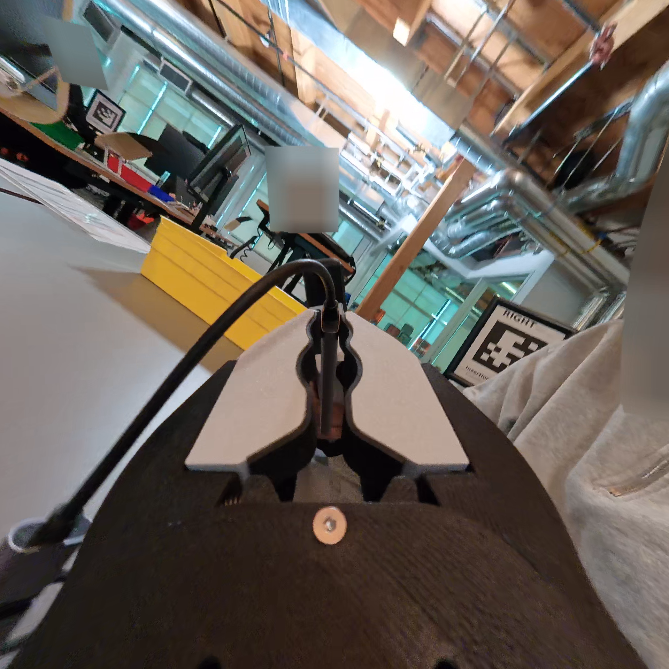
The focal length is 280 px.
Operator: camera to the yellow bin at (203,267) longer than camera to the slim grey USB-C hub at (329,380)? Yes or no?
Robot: yes
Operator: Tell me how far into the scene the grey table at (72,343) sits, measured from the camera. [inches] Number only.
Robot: 8.9
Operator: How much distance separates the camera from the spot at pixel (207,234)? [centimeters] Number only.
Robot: 401.3
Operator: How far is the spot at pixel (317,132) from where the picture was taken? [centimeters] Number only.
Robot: 441.3
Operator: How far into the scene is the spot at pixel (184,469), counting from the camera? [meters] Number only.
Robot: 0.063
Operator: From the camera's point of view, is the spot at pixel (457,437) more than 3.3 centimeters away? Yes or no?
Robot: yes
